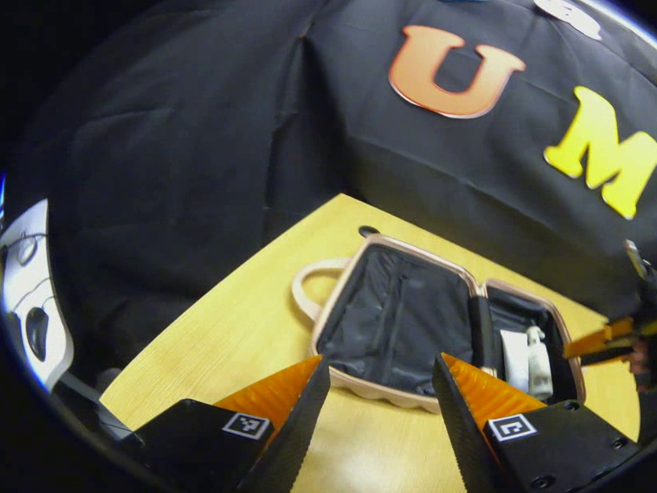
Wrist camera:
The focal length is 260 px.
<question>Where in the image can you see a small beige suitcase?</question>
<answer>[359, 391]</answer>
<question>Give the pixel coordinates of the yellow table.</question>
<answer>[238, 338]</answer>
